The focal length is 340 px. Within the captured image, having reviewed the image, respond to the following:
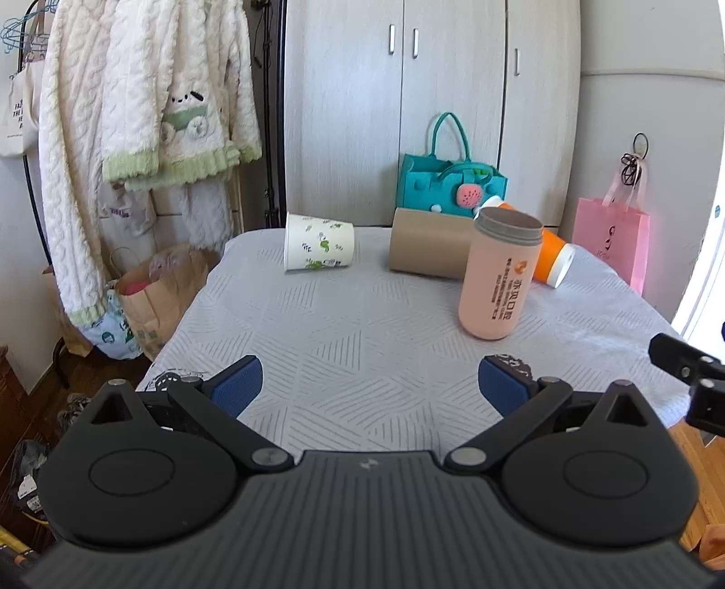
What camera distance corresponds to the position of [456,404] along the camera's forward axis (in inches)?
9.10

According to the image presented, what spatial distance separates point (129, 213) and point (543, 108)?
1.50 meters

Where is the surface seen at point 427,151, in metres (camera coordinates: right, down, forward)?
(0.189, -0.396, 0.988)

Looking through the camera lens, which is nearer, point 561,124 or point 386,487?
point 386,487

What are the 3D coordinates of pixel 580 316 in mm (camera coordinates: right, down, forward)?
(253, 44, 341)

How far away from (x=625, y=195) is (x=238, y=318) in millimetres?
1080

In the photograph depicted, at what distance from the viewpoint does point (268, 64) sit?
0.97m

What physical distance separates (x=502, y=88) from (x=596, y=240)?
582 mm

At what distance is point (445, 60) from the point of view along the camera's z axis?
85.6 centimetres

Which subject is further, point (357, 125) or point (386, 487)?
point (357, 125)

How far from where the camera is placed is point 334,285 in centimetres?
38.0

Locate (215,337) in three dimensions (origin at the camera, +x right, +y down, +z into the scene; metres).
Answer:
(-0.138, 0.053, 0.283)

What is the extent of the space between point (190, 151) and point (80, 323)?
510mm

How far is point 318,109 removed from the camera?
0.89 meters

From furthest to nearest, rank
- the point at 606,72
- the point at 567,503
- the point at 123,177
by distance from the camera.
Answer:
the point at 606,72 > the point at 123,177 > the point at 567,503

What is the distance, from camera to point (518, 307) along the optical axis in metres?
0.28

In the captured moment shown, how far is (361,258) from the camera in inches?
17.42

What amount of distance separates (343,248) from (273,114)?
786 millimetres

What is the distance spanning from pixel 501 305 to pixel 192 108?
661 millimetres

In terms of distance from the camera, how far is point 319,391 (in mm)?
239

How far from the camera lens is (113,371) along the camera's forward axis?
0.90 meters

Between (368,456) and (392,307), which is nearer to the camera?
(368,456)

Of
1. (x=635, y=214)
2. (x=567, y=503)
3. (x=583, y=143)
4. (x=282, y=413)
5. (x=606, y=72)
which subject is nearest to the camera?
(x=567, y=503)
